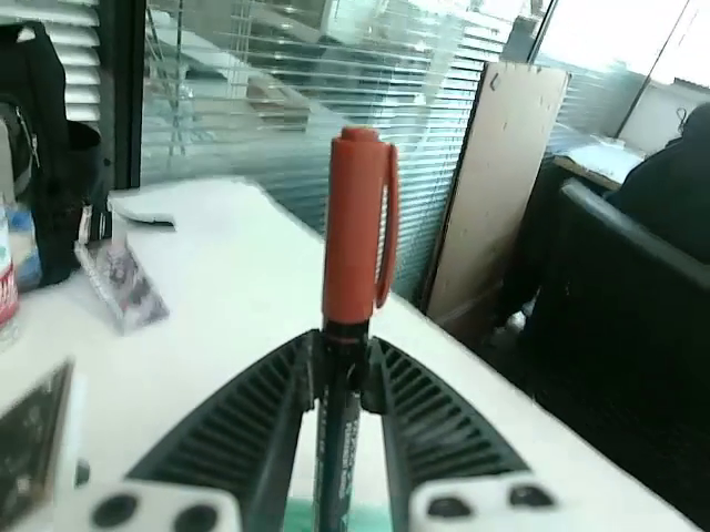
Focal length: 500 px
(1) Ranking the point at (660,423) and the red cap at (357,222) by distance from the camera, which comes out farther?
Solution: point at (660,423)
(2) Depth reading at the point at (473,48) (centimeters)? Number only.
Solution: 115.1
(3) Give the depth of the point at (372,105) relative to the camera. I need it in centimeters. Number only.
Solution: 104.0
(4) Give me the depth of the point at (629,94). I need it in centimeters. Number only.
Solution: 192.4
